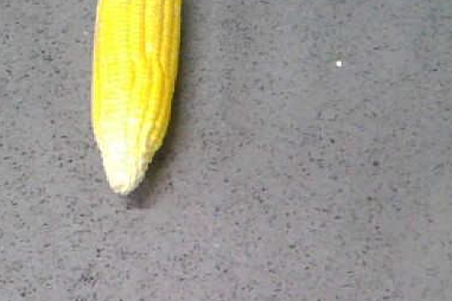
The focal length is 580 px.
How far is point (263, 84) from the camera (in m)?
0.36
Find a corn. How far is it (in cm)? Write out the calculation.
Position in the image: (135, 49)
Endpoints: (93, 67), (176, 73)
Apparent size = √((176 - 93)² + (73 - 67)²) = 83 px
Actual size ≈ 4.6 cm
Depth = focal length × actual size / apparent size = 580 × 4.6 / 83 = 32.1 cm
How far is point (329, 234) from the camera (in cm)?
29.9
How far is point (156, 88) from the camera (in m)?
0.31
